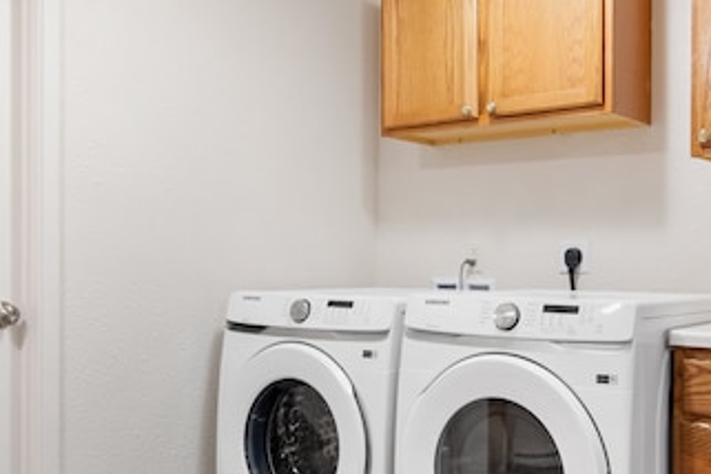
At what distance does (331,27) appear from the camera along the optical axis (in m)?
3.18

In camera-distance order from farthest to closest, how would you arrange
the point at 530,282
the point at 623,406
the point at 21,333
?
the point at 530,282, the point at 21,333, the point at 623,406

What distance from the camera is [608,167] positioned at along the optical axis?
271cm

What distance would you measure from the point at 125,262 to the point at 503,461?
1.21m

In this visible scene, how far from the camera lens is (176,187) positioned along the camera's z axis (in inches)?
105

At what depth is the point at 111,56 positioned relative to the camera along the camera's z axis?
8.28ft

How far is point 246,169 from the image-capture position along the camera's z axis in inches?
113

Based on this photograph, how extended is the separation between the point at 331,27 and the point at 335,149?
0.44 meters

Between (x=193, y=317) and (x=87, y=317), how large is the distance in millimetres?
344

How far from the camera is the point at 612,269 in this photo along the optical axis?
8.78 feet

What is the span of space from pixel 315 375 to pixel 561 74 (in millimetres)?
1119

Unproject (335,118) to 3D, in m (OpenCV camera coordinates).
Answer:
(-0.06, -0.43, 3.18)

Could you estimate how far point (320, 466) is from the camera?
2.48 metres

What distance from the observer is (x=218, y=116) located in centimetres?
279

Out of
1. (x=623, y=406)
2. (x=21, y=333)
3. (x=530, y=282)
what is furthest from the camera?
(x=530, y=282)

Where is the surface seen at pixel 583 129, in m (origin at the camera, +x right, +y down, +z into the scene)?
(0.74, -0.35, 2.73)

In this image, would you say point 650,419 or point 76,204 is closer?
point 650,419

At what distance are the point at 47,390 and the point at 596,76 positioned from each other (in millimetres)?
1718

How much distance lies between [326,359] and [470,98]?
950mm

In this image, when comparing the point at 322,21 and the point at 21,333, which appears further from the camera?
the point at 322,21

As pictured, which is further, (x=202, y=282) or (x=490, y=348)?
(x=202, y=282)

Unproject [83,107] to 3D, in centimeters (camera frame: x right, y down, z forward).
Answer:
(-72, -35, 246)

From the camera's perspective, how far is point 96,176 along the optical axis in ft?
8.13
